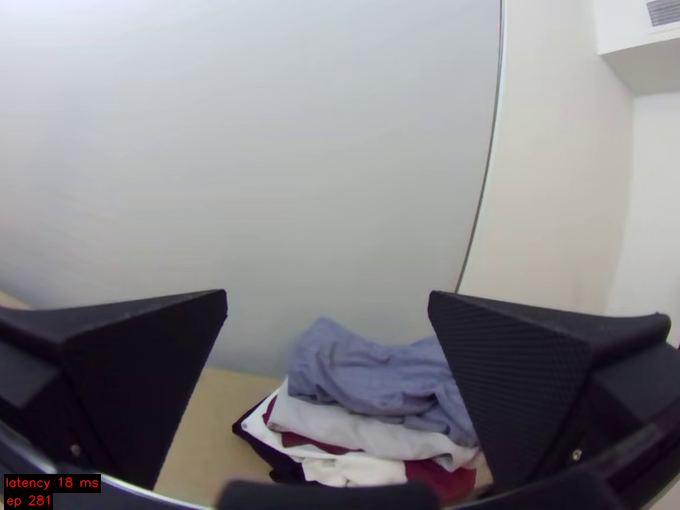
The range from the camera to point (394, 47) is 626 mm.
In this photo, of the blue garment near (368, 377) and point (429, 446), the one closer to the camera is point (429, 446).
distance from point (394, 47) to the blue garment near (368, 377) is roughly 676 mm
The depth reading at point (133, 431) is 55 mm.
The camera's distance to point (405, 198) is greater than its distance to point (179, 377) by 639 mm.
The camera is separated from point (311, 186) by 648 mm.
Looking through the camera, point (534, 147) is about 686 mm away.
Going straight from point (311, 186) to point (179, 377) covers 599 mm.
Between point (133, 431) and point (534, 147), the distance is 886 mm.
